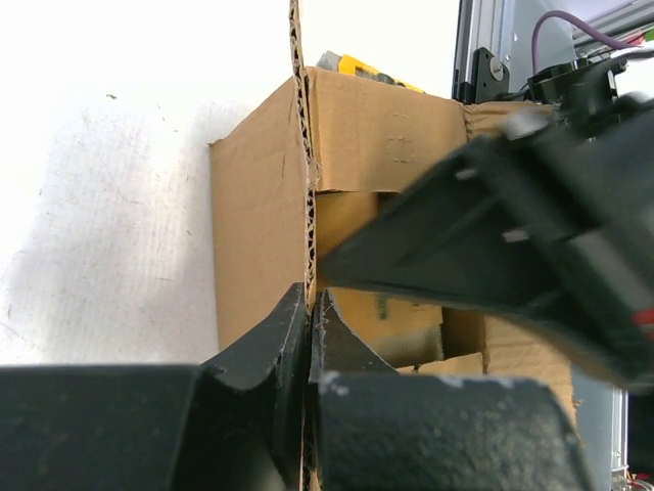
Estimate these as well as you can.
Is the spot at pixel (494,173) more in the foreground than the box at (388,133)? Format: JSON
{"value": true}

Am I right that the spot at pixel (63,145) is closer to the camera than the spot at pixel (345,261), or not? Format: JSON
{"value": false}

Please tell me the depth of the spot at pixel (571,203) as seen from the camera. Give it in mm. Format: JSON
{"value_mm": 128}

